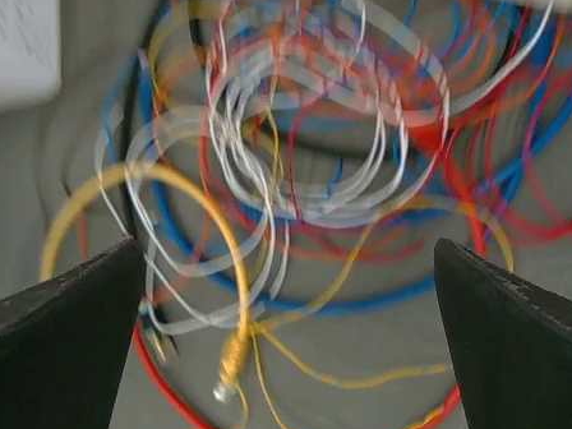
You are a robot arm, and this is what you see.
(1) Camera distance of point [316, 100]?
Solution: 31.6 cm
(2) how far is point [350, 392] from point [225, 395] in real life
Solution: 8.0 cm
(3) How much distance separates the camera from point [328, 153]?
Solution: 31.5 cm
